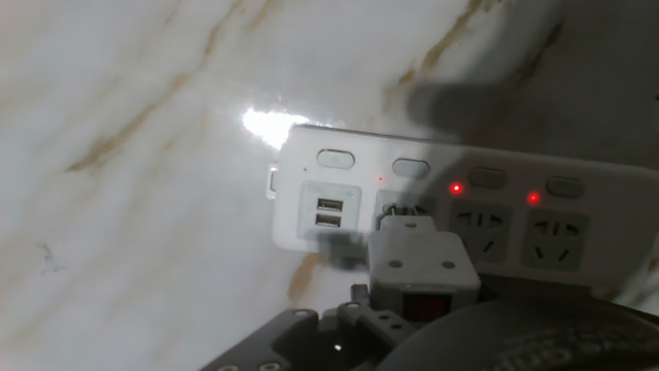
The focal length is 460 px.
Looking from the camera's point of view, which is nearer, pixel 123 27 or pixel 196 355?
pixel 123 27

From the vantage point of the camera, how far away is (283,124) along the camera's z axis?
0.283 m

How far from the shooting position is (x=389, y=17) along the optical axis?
0.275 m

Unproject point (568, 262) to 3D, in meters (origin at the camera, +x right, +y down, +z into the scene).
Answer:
(0.130, 0.042, 0.262)

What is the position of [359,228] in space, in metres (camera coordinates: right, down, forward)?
(0.013, 0.023, 0.260)

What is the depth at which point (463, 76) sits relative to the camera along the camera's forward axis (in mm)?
279

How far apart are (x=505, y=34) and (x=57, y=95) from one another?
0.269 meters

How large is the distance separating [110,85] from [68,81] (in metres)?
0.025

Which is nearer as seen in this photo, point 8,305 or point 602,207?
point 602,207

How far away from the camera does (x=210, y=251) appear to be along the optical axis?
29.3 centimetres

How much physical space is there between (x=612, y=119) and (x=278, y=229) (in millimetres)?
210

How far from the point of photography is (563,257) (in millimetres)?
261

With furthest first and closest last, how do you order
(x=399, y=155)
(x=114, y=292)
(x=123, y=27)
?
(x=114, y=292) → (x=123, y=27) → (x=399, y=155)

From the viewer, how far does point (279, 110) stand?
28.2 centimetres

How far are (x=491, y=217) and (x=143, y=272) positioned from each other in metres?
0.214

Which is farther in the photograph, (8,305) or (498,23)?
(8,305)

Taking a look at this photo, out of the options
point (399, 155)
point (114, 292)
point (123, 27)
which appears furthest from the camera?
point (114, 292)

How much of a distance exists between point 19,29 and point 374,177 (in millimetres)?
228

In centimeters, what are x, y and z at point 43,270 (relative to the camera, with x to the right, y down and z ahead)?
(-18.4, 5.2, 29.5)

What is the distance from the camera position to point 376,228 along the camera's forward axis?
0.848 feet

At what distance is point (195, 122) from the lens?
0.282 m

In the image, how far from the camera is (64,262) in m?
0.294

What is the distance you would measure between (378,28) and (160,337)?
0.236 m
